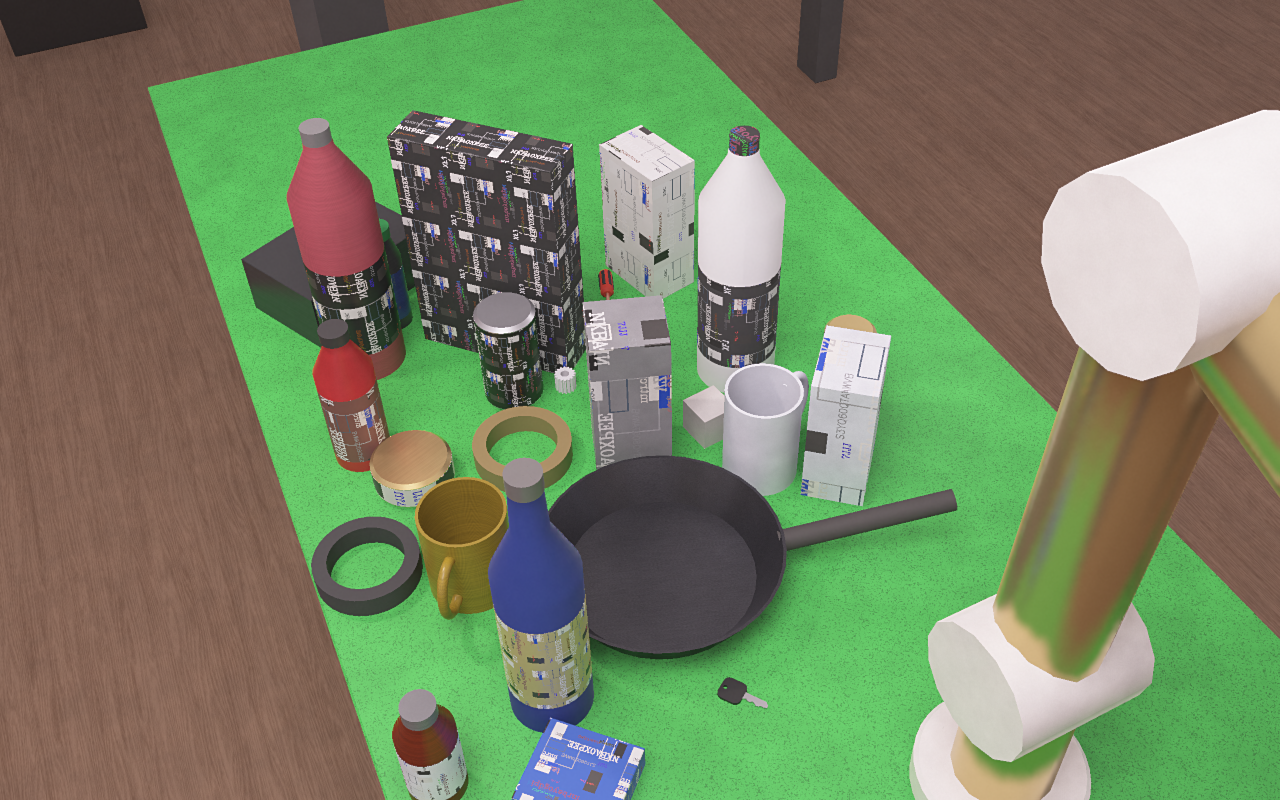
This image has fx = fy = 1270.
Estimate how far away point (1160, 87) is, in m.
3.400
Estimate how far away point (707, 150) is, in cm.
177.1
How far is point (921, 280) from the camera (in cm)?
155.9
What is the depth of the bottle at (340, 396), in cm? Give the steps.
True size ≈ 5.9 cm
Opposite edges: (320, 402), (378, 387)
Size in the image = √((378 - 320)² + (402 - 387)²) = 60 px
Distance from the camera = focal length · true size / size in the image = 1270 · 5.9 / 60 = 124.9 cm
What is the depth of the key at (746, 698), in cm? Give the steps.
True size ≈ 4.5 cm
Opposite edges: (720, 685), (766, 708)
Size in the image = √((766 - 720)² + (708 - 685)²) = 51 px
Distance from the camera = focal length · true size / size in the image = 1270 · 4.5 / 51 = 112.1 cm
